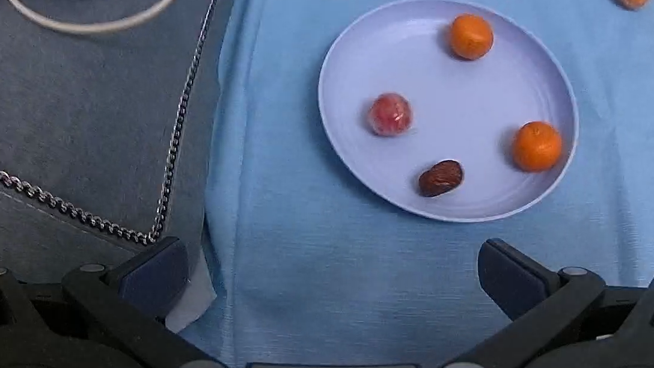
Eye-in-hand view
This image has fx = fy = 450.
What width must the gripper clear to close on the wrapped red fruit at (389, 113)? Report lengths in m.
About 0.032 metres.
